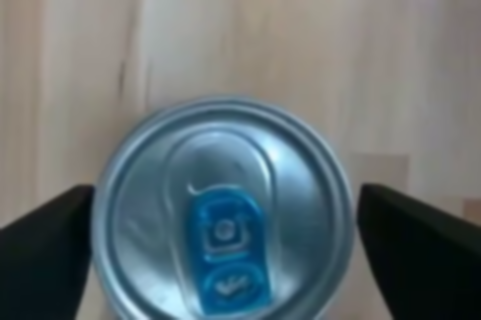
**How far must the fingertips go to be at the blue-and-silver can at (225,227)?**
0.012 meters.

